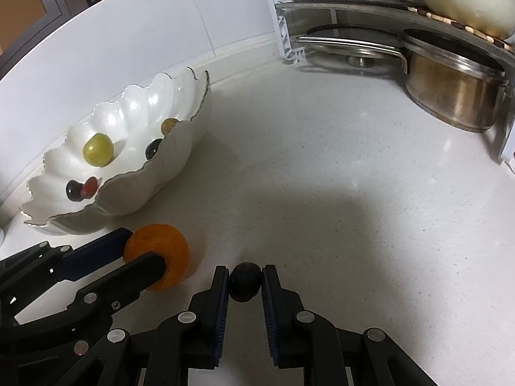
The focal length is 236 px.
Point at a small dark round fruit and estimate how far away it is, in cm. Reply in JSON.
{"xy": [245, 285], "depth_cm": 11.1}
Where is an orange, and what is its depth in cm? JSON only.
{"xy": [169, 248], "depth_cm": 14.0}
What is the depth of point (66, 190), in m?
0.243
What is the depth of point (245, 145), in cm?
24.8
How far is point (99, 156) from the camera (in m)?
0.273
